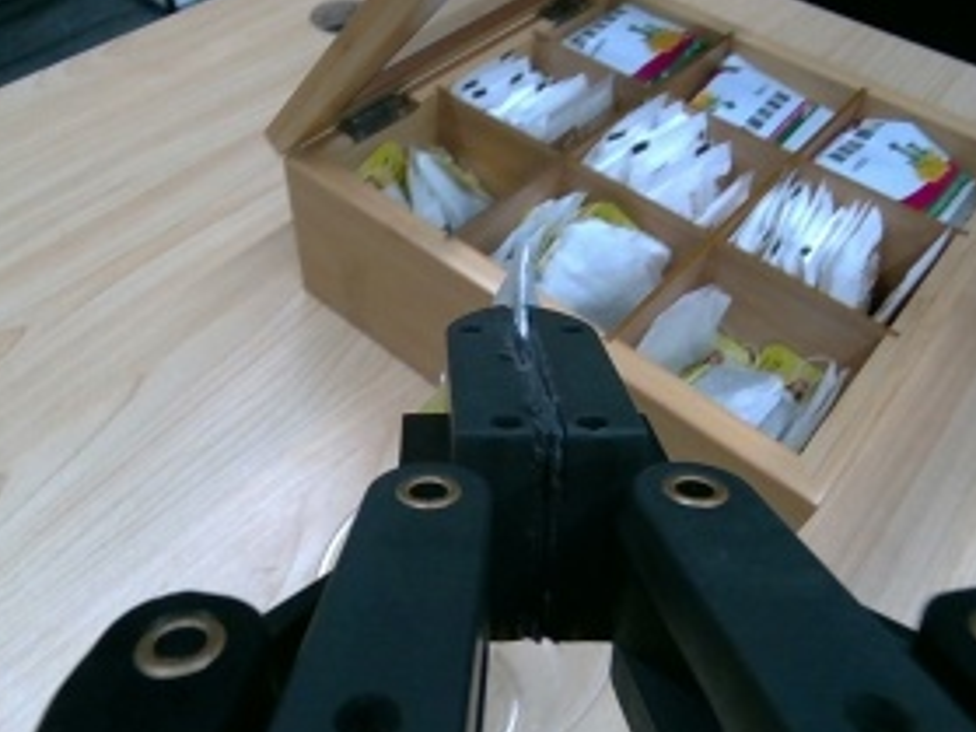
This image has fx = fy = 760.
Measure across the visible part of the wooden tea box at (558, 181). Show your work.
True size ≈ 21.1 cm
Edge pixels: (317, 66), (895, 342)
Apparent size = √((895 − 317)² + (342 − 66)²) = 641 px
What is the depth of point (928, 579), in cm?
28.1
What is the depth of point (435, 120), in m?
0.340
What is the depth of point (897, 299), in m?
0.278
